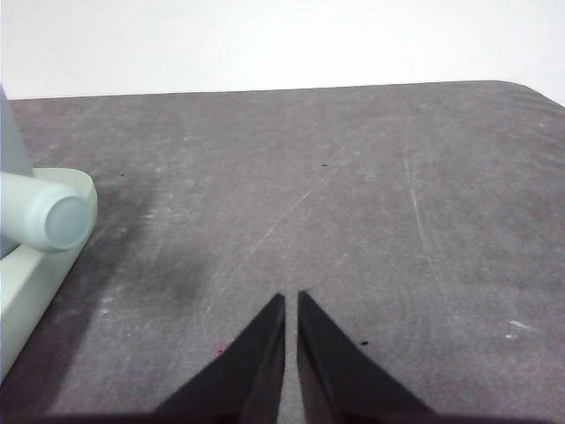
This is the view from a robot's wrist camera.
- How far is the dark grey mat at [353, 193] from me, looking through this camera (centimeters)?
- 40.4 cm.
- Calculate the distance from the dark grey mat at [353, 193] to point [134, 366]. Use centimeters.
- 25.3 cm.
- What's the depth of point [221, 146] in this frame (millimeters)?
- 505 mm.
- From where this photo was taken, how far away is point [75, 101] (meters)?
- 0.658 m.
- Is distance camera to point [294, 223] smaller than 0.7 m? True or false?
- True.
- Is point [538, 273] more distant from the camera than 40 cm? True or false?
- False.
